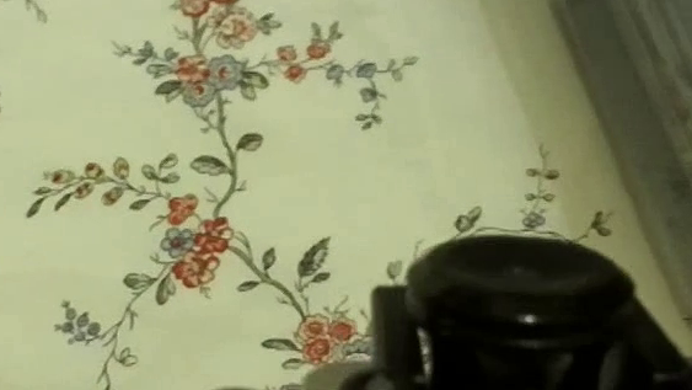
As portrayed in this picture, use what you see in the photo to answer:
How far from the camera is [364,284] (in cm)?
29.7

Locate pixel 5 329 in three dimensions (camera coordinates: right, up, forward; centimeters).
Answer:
(-10.3, -4.1, 27.1)

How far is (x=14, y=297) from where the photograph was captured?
0.273 meters

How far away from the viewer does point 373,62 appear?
0.313 m

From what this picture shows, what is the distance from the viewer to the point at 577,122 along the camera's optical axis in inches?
12.86

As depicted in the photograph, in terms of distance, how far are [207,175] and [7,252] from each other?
0.065 meters

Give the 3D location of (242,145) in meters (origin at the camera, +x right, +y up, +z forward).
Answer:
(-0.034, 0.016, 0.297)

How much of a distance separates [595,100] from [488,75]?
4.2 centimetres

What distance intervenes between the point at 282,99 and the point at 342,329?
7.9cm

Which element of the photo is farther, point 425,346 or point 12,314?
point 12,314

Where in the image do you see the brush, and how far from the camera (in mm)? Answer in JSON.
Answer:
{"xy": [520, 283], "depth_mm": 143}

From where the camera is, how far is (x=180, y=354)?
0.919ft

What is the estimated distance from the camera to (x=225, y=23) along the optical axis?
303mm

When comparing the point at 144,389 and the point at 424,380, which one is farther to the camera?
the point at 144,389

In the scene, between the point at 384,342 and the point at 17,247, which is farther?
the point at 17,247

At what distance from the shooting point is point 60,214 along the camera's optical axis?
28.0cm

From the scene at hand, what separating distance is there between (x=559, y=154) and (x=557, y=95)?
0.85 inches

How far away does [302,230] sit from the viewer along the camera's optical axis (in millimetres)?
296
